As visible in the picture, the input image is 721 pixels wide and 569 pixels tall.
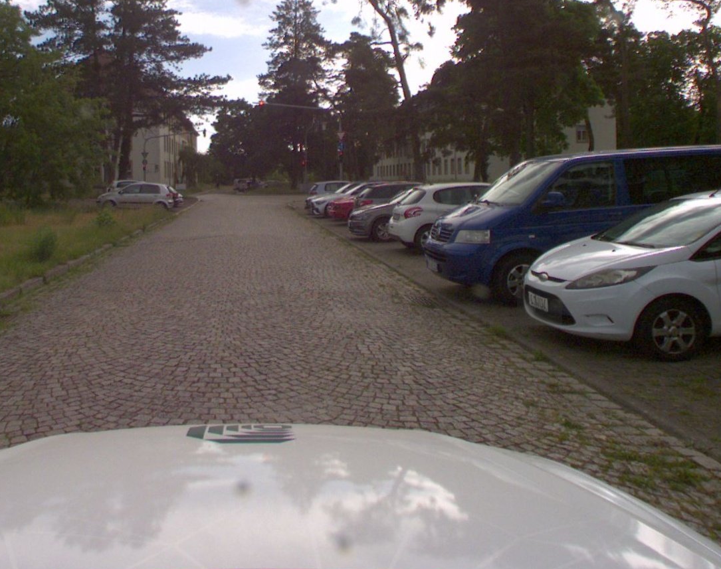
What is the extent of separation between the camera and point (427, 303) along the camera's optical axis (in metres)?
8.98

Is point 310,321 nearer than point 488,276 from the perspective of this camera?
Yes

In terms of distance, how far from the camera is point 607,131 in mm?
85241

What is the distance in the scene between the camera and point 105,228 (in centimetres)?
1686

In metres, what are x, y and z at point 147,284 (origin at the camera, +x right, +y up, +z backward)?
(-3.19, -0.04, -9.25)

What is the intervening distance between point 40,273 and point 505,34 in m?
30.1

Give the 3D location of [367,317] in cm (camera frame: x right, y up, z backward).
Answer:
(1, -36, -765)

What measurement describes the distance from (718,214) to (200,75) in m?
49.3

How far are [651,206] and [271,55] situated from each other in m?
69.3

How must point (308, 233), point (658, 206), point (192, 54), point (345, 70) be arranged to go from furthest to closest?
point (345, 70) → point (192, 54) → point (308, 233) → point (658, 206)

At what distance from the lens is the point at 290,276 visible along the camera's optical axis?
10.2 m

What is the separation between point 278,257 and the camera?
12.5m

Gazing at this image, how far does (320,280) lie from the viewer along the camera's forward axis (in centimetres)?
1001

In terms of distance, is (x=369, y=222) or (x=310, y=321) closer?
(x=310, y=321)

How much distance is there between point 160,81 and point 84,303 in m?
43.2

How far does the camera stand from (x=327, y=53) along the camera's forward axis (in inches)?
2786

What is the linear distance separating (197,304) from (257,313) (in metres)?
0.89

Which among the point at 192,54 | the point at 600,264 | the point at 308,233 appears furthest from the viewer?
the point at 192,54

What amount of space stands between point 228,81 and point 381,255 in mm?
41495

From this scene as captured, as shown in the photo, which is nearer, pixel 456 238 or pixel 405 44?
pixel 456 238

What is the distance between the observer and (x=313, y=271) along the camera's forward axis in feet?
35.6

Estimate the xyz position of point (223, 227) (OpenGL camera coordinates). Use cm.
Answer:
(-444, 174, -2006)

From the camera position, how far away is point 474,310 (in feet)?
27.5
